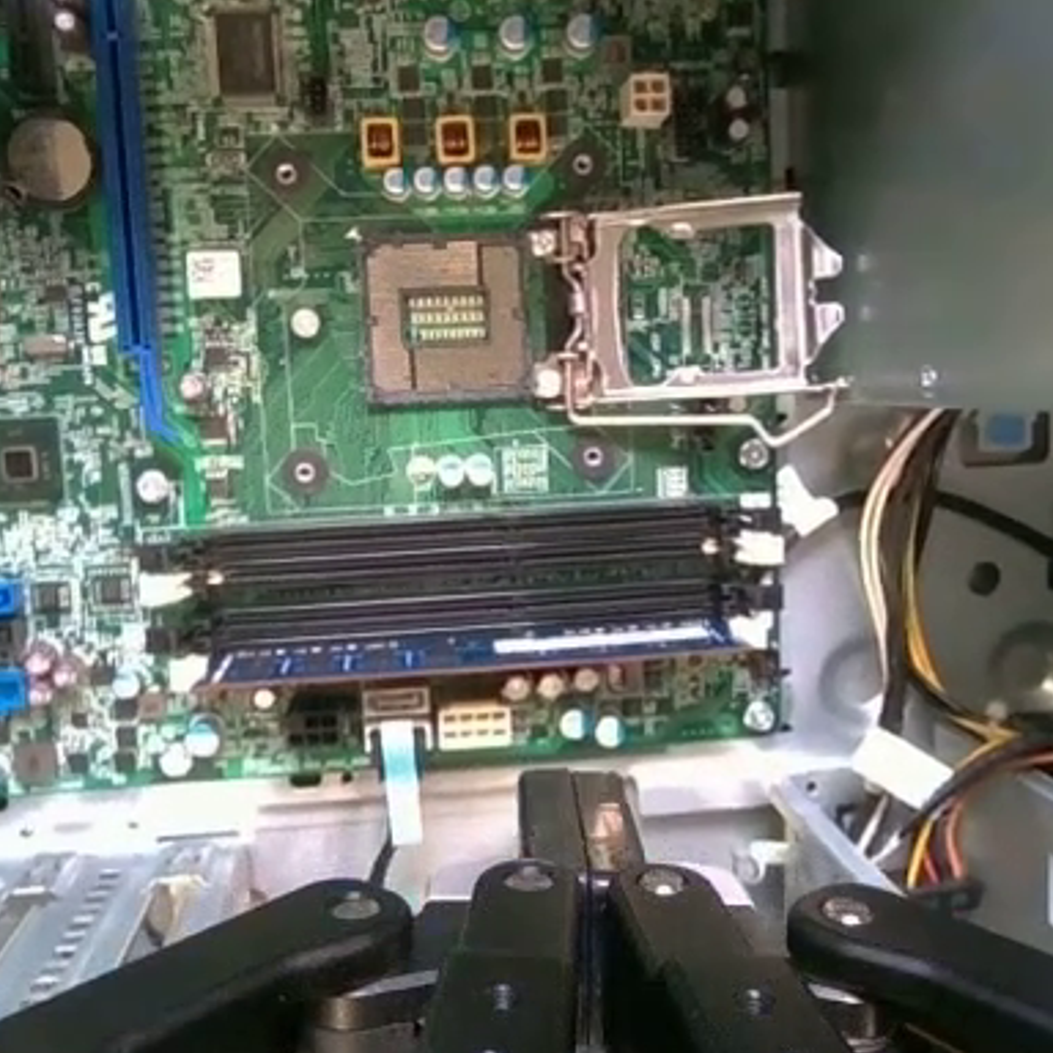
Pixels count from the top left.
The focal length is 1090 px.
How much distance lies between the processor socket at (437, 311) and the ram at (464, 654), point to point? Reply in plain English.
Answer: Just about 87mm.
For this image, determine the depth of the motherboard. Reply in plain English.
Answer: Depth: 272mm.
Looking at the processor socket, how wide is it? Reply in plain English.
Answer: Somewhere near 39mm.
